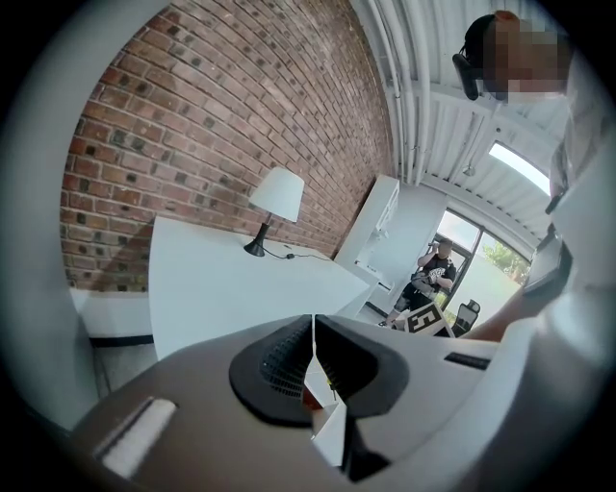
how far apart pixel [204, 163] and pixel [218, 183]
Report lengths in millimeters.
around 103 millimeters

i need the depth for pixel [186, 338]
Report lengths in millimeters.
around 163 millimeters

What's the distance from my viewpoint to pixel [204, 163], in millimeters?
around 464 millimeters

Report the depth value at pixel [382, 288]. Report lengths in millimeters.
around 1840 millimeters

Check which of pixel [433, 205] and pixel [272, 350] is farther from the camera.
pixel [433, 205]

